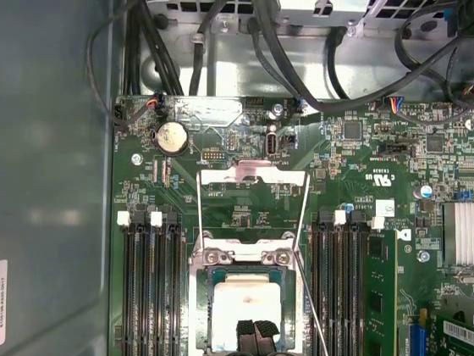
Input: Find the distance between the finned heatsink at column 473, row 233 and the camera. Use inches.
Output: 8.6 inches.
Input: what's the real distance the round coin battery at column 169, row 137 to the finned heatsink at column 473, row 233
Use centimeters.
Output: 21.0 centimeters.
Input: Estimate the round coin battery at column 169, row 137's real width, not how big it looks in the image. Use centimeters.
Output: 2.2 centimeters.
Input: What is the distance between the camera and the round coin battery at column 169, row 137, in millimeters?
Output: 220 millimeters.
